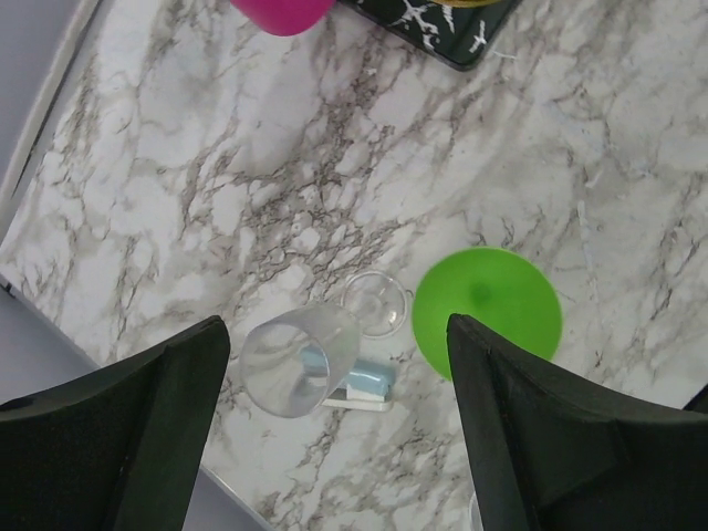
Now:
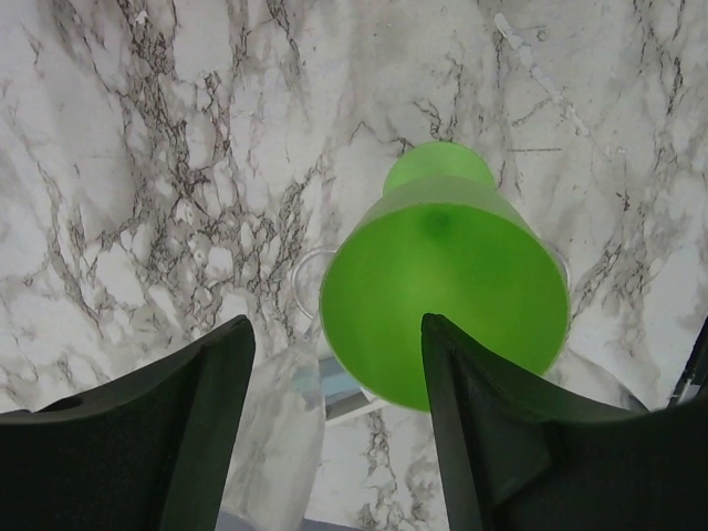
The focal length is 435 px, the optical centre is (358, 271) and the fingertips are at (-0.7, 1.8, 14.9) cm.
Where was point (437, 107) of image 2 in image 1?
[515, 230]
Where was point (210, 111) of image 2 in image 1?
[373, 145]
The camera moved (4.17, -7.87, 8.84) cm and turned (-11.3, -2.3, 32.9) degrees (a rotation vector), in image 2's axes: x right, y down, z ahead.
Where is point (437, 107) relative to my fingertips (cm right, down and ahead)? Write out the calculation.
In image 1: (515, 230)
Lens distortion: small
Without the rotation = (515, 230) rotated by (11.3, 2.3, -32.9) degrees = (468, 53)
Parallax in y = 53 - 107 = -54 px
Pixels from centre = 53 - 271 = -218 px
Depth = (focal length · move down - pixels from centre · move ahead) / parallax = (435 · (-7.87) - (-218) · 8.84) / (-54) = (-3423.45 - (-1927.12)) / (-54) = -1496.33 / (-54) = 27.7 cm
Right of the camera = (x - centre x) · depth / focal length = (437 - 358) · 27.7 / 435 = 5.0 cm
Down from the camera = (y - centre y) · depth / focal length = (107 - 271) · 27.7 / 435 = -10.4 cm
Offset = (right, down, depth) - fingertips = (5.0, -10.4, 27.7) - (-0.7, 1.8, 14.9) = (5.7, -12.2, 12.8) cm
If I closed now, would that point be between the fingertips? no
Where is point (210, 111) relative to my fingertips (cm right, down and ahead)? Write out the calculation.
In image 1: (373, 145)
Lens distortion: small
Without the rotation = (373, 145) rotated by (11.3, 2.3, -32.9) degrees = (290, 58)
Parallax in x = 290 - 210 = 80 px
Pixels from centre = 290 - 358 = -68 px
Depth = (focal length · move right - pixels from centre · move ahead) / parallax = (435 · 4.17 - (-68) · 8.84) / 80 = (1813.95 - (-601.12)) / 80 = 2415.07 / 80 = 30.2 cm
Right of the camera = (x - centre x) · depth / focal length = (210 - 358) · 30.2 / 435 = -10.3 cm
Down from the camera = (y - centre y) · depth / focal length = (111 - 271) · 30.2 / 435 = -11.1 cm
Offset = (right, down, depth) - fingertips = (-10.3, -11.1, 30.2) - (-0.7, 1.8, 14.9) = (-9.6, -12.9, 15.3) cm
If I closed now, would that point be between the fingertips? no
